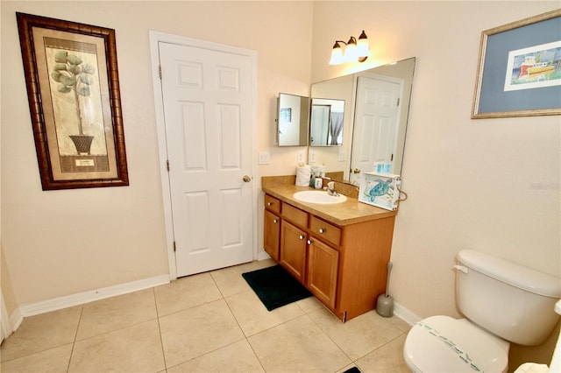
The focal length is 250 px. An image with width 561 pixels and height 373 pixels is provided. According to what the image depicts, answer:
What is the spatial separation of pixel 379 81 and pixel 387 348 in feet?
6.18

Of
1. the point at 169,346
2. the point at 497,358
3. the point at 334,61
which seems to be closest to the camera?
the point at 497,358

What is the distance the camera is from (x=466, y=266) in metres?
1.31

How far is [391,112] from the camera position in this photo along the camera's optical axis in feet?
5.98

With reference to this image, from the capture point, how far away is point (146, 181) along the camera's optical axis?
204 cm

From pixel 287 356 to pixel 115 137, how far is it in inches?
77.2

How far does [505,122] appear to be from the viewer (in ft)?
4.10

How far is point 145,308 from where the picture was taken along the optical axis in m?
1.93

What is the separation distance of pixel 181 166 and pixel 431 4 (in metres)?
2.13

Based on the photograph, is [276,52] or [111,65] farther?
[276,52]

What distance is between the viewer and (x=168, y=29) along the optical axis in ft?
6.30

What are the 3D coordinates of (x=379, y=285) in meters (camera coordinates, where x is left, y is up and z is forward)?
(-0.77, -0.77, 1.91)

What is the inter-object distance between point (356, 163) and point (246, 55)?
54.6 inches

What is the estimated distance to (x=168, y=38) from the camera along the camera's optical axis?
1.92 meters

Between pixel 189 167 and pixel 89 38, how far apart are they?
3.64 feet

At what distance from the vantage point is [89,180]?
1849mm

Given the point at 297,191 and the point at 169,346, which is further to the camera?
the point at 297,191

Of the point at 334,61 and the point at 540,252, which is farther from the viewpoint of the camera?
the point at 334,61

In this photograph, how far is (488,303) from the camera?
1.22m

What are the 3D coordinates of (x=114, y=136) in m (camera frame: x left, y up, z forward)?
(1.26, 0.38, 1.86)

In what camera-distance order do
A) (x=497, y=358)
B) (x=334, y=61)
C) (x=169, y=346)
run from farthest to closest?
(x=334, y=61) > (x=169, y=346) > (x=497, y=358)

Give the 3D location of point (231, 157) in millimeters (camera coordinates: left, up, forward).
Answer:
(462, 279, 2330)

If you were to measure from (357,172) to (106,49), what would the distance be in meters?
2.13
